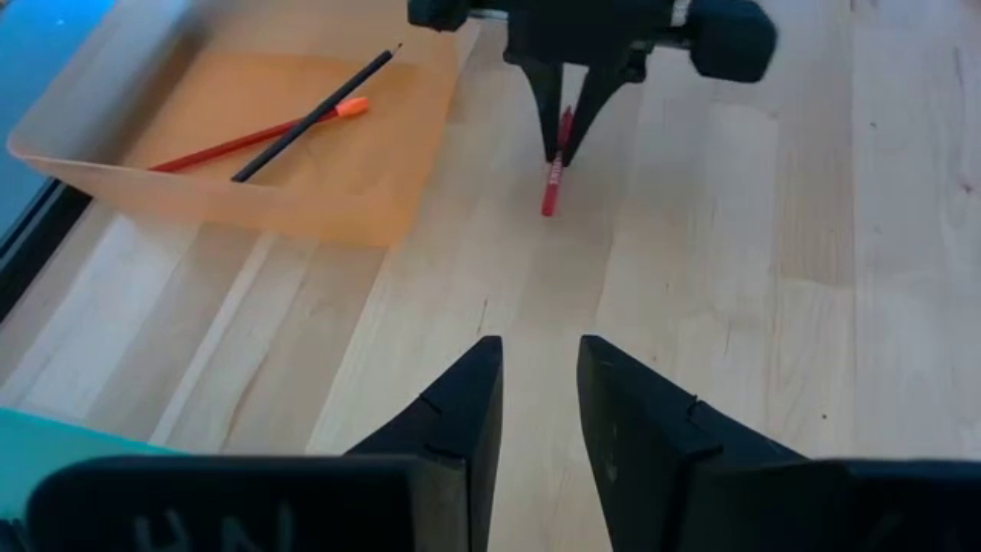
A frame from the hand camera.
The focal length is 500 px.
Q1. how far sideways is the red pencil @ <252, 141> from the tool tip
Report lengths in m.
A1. left by 0.196

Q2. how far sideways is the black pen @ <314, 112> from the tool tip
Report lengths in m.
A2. left by 0.148

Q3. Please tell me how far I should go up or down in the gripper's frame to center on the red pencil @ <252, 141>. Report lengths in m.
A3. up by 0.027

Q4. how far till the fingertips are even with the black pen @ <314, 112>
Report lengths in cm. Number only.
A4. 29.9

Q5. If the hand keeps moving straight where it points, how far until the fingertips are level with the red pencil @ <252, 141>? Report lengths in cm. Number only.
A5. 29.3

